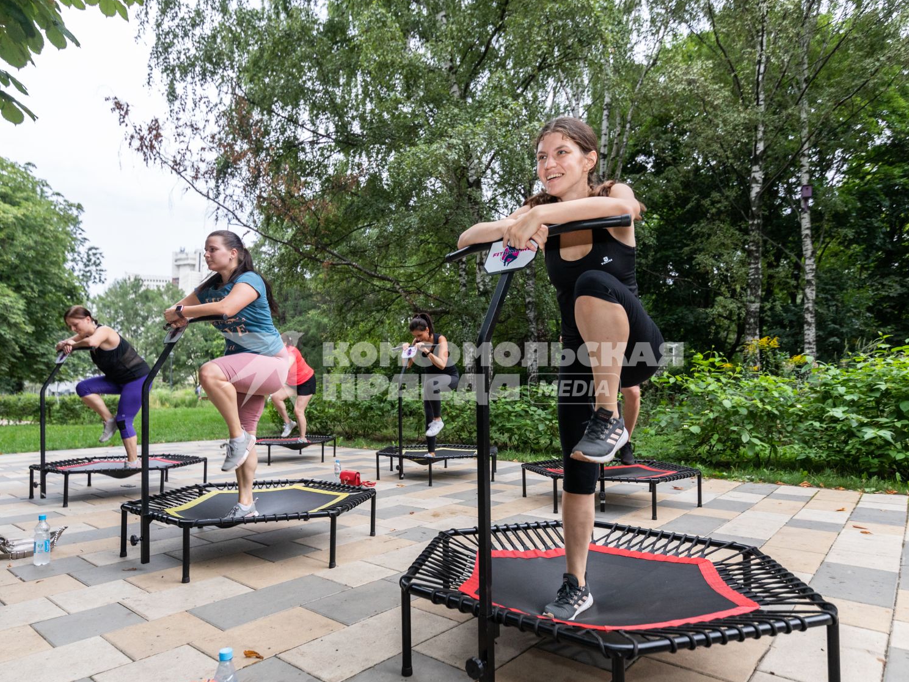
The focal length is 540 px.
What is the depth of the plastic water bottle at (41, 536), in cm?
260.4
